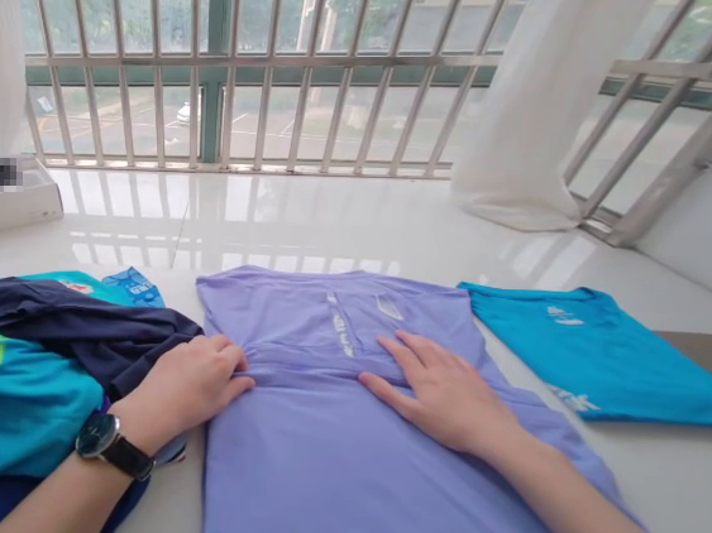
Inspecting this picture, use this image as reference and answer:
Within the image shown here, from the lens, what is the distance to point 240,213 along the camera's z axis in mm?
1304

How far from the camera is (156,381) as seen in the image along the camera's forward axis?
0.357m

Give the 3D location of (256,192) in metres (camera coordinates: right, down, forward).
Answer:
(-0.290, -0.304, 1.246)

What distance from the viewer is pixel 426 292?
67.4cm

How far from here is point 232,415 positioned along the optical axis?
0.412 metres

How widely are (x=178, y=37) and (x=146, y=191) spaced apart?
62.4 centimetres

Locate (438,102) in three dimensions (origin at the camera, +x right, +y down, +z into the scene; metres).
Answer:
(0.220, -0.574, 1.141)

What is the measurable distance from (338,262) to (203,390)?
4.053 feet

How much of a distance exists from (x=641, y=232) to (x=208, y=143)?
991 mm

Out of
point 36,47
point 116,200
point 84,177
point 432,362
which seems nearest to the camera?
point 432,362

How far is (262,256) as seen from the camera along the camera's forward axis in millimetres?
1517

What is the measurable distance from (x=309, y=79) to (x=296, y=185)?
41.7cm

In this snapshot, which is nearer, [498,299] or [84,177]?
[498,299]

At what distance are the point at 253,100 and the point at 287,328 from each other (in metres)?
0.827

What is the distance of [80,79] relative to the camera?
2.636 feet

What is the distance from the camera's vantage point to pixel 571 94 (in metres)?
1.017

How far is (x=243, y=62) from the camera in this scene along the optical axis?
2.910ft

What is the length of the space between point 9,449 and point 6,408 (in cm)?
3.7

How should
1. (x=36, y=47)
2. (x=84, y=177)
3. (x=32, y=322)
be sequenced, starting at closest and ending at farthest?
(x=32, y=322) < (x=36, y=47) < (x=84, y=177)

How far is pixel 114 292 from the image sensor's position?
0.471 metres

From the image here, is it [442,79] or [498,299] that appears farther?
[442,79]

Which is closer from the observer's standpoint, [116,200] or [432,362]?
[432,362]

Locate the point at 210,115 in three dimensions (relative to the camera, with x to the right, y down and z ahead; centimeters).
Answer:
(-37.9, -56.9, 102.2)
